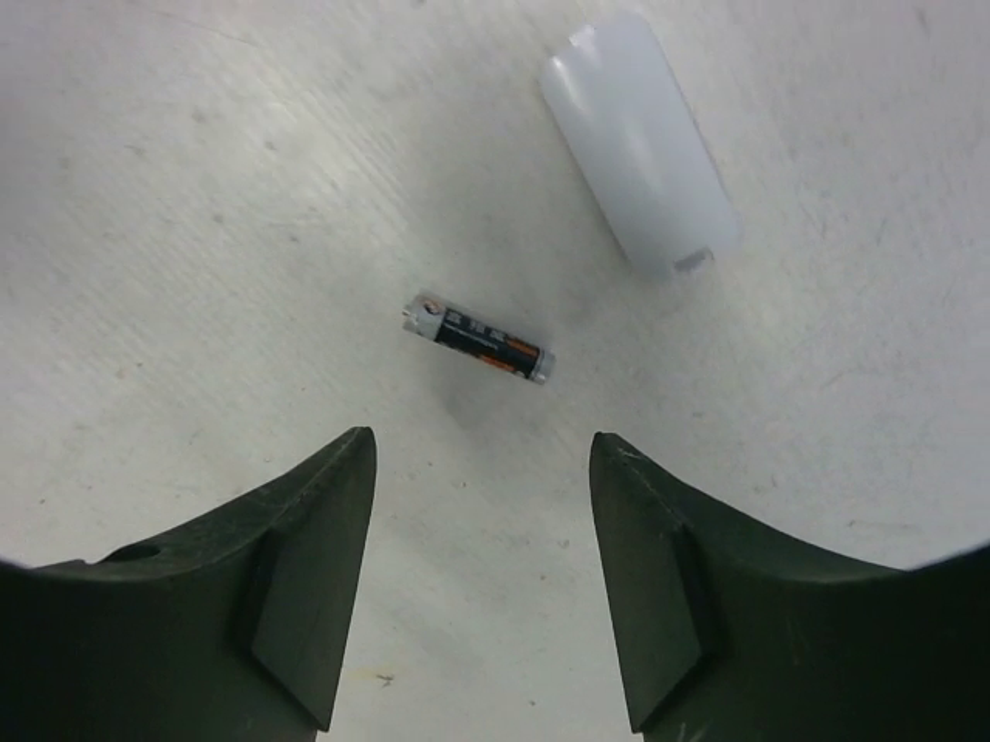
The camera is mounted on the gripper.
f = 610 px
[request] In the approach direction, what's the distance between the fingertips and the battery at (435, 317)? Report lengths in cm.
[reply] 3.4cm
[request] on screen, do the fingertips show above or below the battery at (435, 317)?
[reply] Below
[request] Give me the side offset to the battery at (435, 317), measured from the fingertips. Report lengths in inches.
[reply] Left by 0.5in
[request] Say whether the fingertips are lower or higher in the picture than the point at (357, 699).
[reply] Higher
